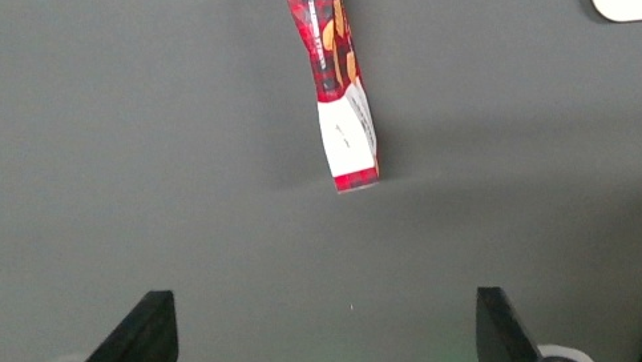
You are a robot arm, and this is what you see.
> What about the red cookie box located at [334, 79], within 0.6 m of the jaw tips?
yes
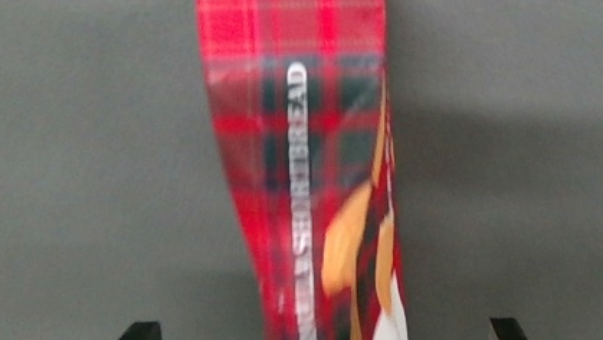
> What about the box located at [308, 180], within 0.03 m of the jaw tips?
no
